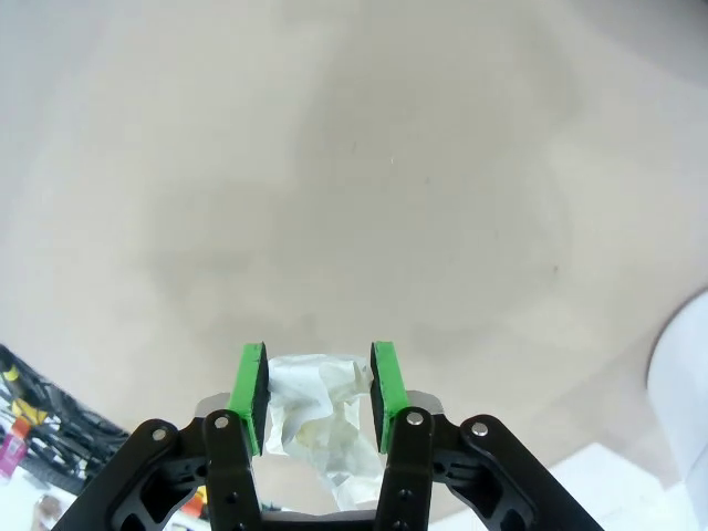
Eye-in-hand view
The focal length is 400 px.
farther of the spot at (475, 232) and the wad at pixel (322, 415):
the spot at (475, 232)
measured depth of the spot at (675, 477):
355 mm
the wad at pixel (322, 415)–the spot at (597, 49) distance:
192 mm
